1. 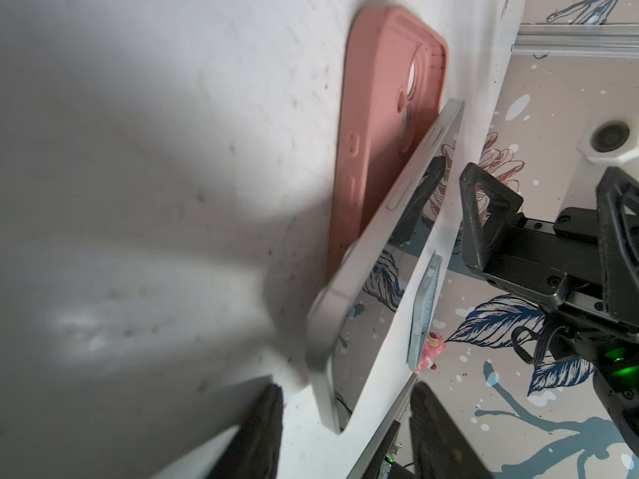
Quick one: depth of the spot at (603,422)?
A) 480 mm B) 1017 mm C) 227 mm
A

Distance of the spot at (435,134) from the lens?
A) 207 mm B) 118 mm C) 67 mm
B

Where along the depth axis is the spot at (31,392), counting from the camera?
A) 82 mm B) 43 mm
B

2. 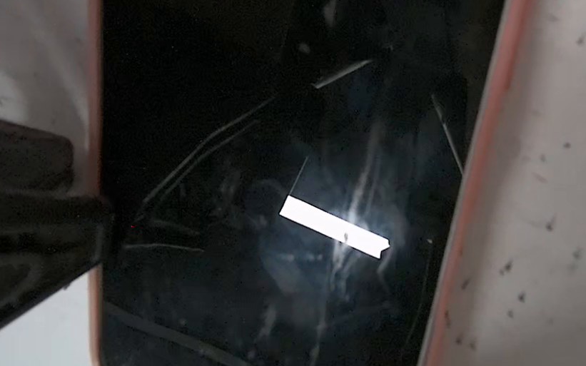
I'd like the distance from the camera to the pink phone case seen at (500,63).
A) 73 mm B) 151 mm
A

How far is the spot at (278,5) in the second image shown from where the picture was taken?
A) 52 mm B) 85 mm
B

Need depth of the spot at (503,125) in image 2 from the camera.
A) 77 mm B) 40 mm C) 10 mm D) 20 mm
A

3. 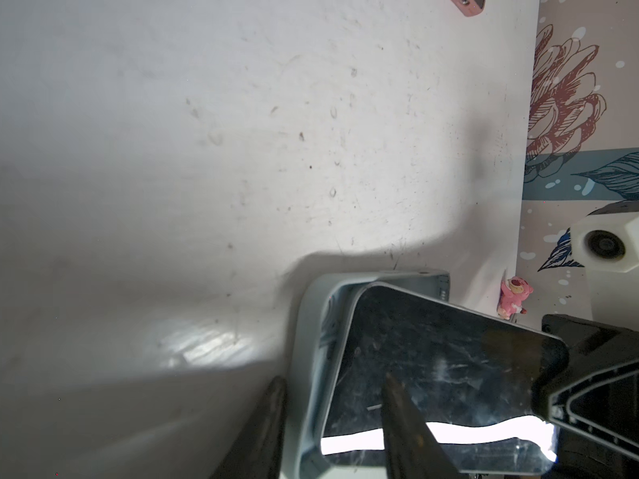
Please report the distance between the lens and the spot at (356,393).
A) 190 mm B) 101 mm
B

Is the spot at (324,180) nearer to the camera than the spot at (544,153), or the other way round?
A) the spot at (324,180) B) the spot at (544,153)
A

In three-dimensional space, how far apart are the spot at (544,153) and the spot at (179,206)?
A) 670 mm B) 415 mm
A

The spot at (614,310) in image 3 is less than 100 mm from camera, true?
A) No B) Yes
A

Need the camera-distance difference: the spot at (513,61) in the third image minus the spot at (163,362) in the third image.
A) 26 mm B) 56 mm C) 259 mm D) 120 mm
C

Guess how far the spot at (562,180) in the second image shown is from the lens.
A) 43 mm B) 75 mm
B

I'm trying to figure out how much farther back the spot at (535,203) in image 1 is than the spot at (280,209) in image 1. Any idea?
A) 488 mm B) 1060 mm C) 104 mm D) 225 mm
A

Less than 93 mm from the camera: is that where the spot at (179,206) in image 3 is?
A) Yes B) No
A

